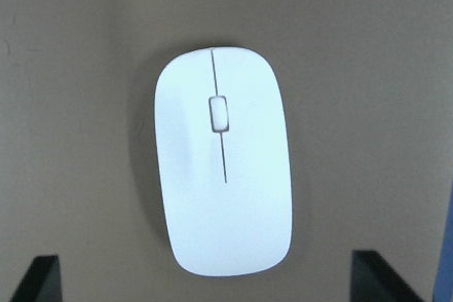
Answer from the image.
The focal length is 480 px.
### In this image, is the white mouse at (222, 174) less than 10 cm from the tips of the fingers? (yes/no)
yes

